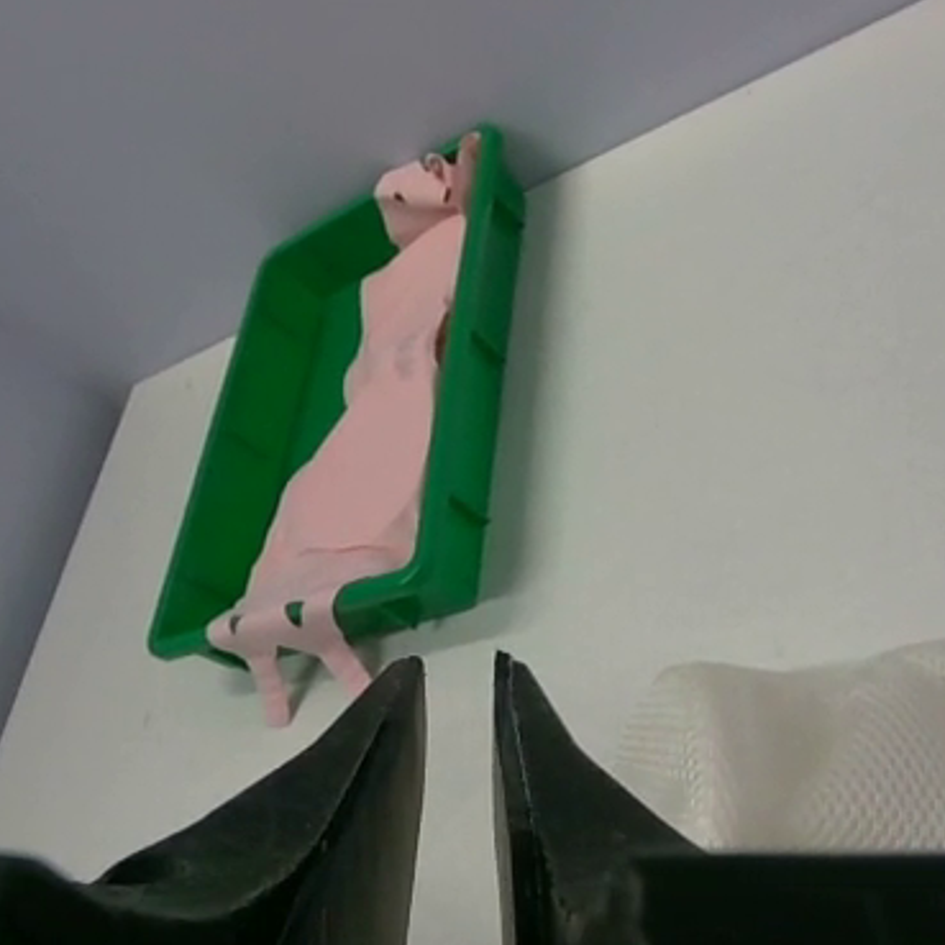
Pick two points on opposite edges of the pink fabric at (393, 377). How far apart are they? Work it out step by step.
Physical span: about 40.0 cm
Edge pixels: (266, 711), (475, 163)
Span in pixels = sqrt((475 - 266)^2 + (711 - 163)^2) = 587 px
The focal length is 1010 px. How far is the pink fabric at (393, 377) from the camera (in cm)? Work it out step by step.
Distance from the camera = focal length * physical span / span in pixels = 1010 * 40.0 / 587 = 68.8 cm
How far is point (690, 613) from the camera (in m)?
0.48
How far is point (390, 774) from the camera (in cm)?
11.0
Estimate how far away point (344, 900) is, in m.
0.08
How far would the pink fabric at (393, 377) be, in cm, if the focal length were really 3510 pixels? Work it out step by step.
Distance from the camera = focal length * physical span / span in pixels = 3510 * 40.0 / 587 = 239.2 cm
